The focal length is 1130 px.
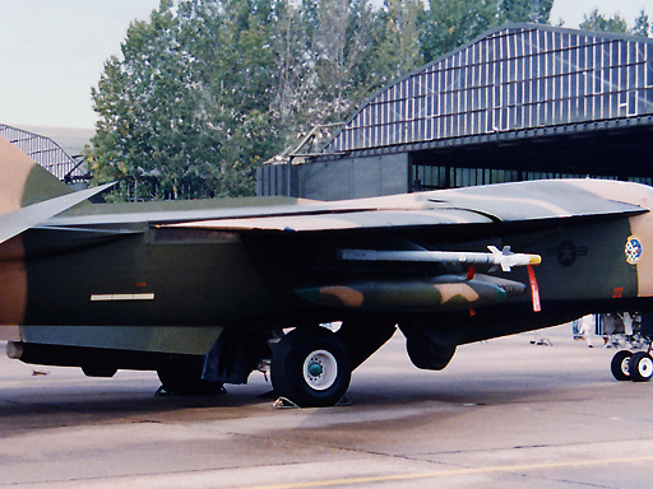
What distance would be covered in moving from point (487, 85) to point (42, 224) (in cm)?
2705

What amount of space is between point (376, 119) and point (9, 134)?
3007cm

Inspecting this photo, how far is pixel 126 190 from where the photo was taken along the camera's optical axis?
5739cm

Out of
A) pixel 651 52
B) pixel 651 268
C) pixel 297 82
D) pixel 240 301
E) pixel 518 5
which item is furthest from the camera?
pixel 518 5

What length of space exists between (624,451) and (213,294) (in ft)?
15.9

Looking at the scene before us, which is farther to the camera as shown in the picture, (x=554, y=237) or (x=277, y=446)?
(x=554, y=237)

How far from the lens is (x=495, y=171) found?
153ft

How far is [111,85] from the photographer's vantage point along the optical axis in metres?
56.9

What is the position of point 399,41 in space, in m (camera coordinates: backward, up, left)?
(-65.27, 11.71, -4.20)

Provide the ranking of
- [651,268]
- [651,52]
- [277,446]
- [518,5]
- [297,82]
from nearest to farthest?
[277,446] < [651,268] < [651,52] < [297,82] < [518,5]

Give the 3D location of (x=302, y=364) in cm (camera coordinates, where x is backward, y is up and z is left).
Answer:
(-1319, -140, 28)

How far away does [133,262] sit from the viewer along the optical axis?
40.3 feet

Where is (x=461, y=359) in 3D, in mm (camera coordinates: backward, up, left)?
(-21299, -2149, -2498)

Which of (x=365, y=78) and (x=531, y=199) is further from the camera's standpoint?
(x=365, y=78)

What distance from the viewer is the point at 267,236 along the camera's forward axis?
508 inches

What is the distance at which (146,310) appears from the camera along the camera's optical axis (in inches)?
490

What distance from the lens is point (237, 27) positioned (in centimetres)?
6169

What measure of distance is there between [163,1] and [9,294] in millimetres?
49682

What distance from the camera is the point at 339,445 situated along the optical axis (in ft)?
34.2

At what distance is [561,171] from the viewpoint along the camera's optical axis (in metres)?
46.0

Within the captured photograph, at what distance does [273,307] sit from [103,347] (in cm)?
209

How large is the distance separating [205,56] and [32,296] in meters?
48.6

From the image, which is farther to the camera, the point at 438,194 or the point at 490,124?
the point at 490,124
